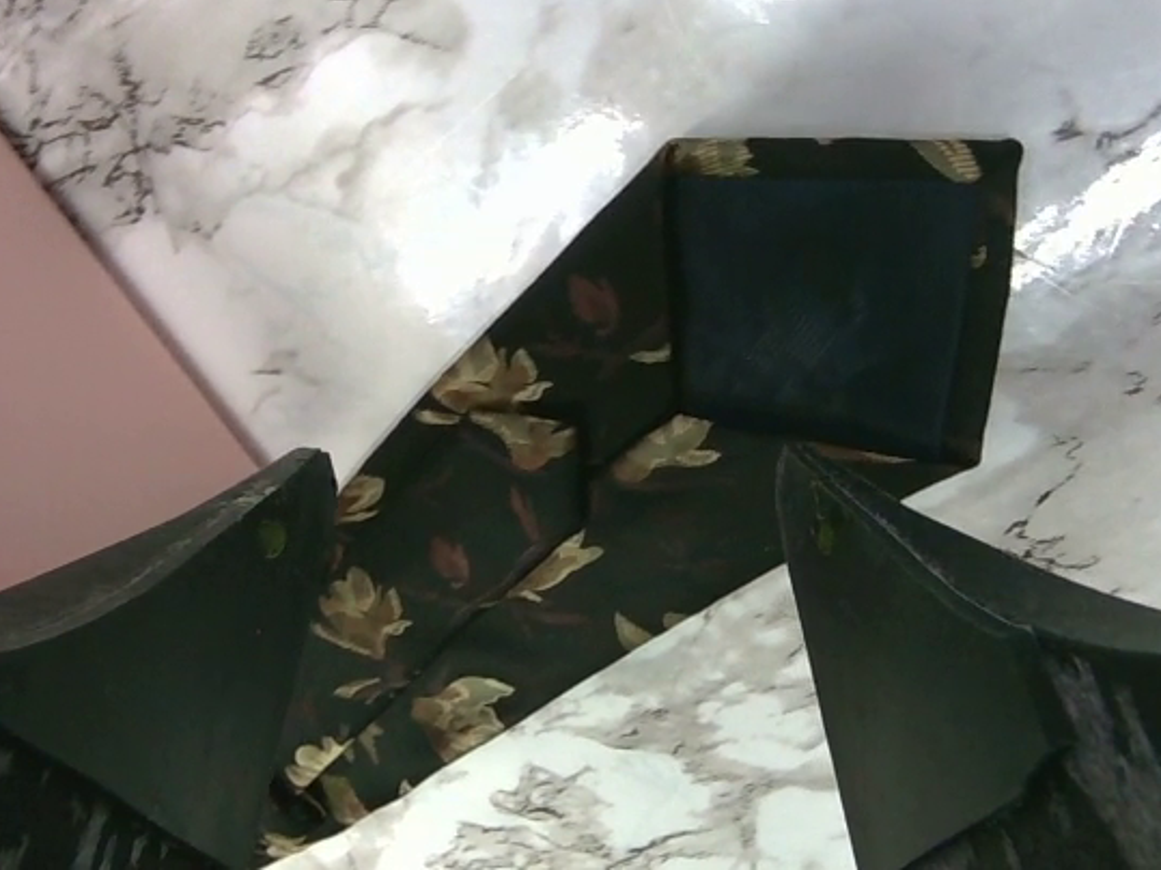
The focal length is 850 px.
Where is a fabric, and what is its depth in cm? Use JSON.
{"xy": [767, 293], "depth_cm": 15.8}
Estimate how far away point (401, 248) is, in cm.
18.0
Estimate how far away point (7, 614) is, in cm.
7.9
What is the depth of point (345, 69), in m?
0.169
